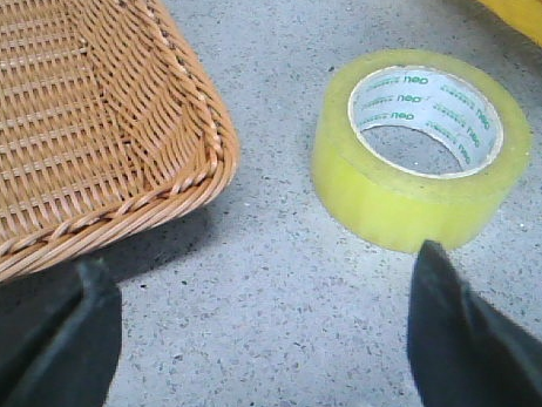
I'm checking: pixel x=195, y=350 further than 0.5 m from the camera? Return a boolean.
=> False
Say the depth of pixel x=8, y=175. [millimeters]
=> Approximately 304 mm
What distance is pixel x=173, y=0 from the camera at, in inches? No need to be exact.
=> Approximately 17 in
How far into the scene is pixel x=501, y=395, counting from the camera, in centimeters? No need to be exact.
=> Approximately 8 cm
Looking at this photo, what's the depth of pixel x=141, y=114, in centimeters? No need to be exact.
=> Approximately 31 cm
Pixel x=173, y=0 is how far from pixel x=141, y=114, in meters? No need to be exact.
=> Approximately 0.15 m
